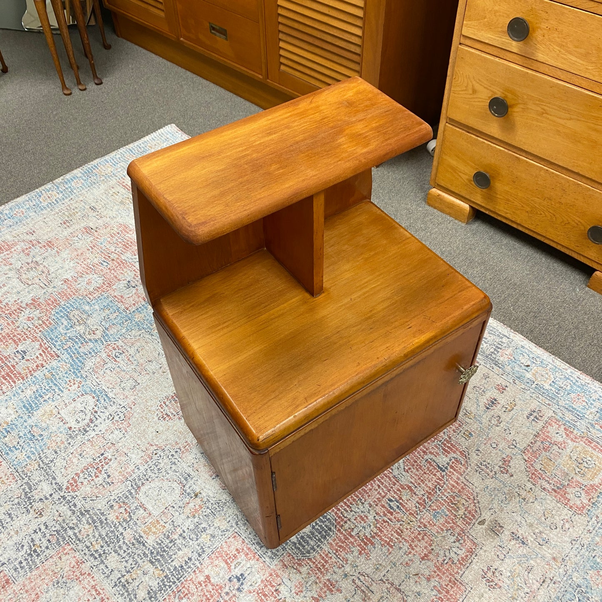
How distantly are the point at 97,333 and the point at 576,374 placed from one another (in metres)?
1.27

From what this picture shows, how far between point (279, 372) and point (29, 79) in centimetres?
233

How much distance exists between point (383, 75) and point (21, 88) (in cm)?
166

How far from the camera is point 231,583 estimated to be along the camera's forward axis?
1.15m

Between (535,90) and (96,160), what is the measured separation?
152 cm

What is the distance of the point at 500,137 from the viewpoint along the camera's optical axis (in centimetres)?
163

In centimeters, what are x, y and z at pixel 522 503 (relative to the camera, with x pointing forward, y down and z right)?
(126, 44, 48)

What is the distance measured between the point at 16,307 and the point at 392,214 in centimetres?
121

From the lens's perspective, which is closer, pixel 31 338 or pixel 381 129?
pixel 381 129

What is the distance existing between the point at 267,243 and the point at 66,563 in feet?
2.53

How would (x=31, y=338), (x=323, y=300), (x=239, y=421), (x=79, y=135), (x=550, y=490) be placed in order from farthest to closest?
(x=79, y=135)
(x=31, y=338)
(x=550, y=490)
(x=323, y=300)
(x=239, y=421)

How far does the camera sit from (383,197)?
2033 millimetres

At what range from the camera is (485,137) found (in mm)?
1678

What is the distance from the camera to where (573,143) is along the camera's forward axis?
1.48 meters

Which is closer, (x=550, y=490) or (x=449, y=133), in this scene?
(x=550, y=490)

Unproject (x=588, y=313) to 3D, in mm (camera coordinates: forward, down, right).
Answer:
(1649, 34, 818)

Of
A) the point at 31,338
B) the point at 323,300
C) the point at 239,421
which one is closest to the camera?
the point at 239,421

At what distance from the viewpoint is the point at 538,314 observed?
5.40 ft

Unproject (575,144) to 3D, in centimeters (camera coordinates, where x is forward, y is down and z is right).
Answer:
(148, -40, 70)

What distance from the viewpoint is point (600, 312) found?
5.42 feet

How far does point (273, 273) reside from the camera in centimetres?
108

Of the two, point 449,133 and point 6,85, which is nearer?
point 449,133

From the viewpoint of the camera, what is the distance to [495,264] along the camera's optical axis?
1791 millimetres
